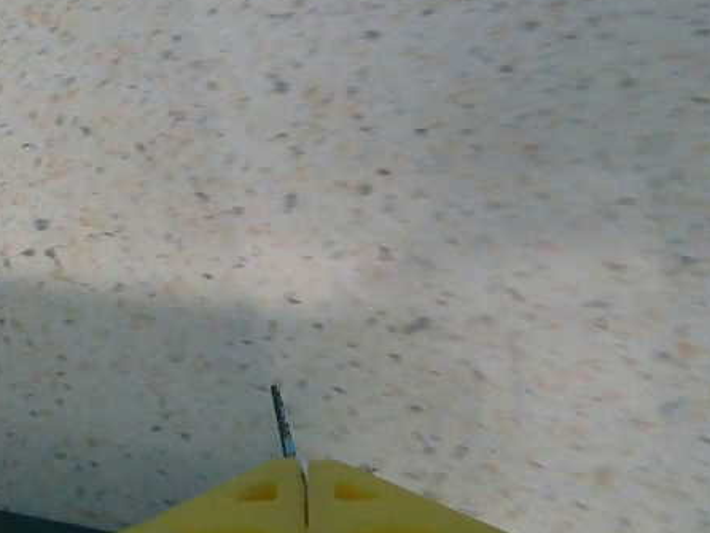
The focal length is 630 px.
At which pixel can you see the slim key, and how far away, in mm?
[280,424], 162 mm

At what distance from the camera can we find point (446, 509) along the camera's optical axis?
3.02 inches

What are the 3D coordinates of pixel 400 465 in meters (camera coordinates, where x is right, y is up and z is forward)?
(0.012, -0.052, 0.164)

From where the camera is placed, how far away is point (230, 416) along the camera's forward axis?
0.166 meters

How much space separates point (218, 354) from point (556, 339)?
0.088m

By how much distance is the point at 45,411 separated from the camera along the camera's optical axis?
0.168 metres

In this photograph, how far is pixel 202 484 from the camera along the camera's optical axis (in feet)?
0.542

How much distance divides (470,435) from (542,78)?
0.094 m

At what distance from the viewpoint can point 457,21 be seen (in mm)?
168

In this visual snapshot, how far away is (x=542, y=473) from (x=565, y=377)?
25 millimetres

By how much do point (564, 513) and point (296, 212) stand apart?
103 mm

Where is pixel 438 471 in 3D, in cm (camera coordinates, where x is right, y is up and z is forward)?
(2.1, -5.3, 16.3)

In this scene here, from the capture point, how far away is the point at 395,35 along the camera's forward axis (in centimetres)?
16.8

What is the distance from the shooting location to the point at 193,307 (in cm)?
16.7

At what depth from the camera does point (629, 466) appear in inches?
6.36
